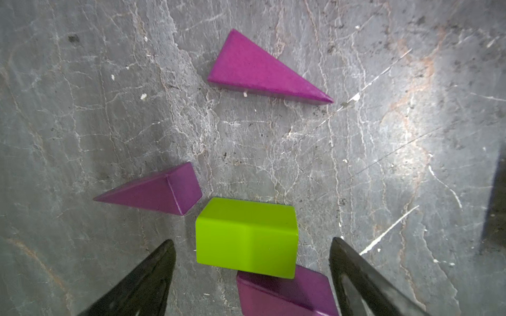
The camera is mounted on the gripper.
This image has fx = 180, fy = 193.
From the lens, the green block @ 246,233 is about 10.1 cm away.
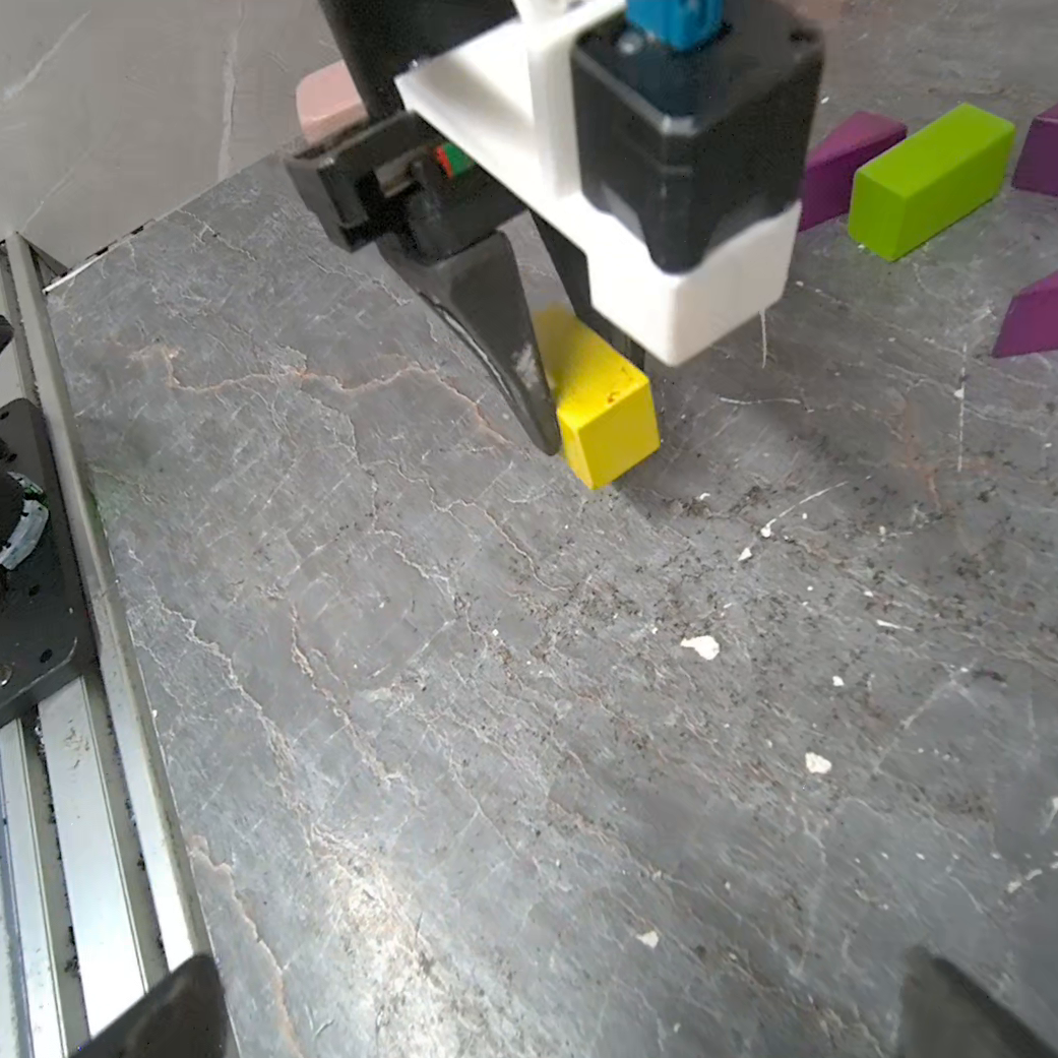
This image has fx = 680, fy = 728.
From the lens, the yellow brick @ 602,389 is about 22.1 cm away.
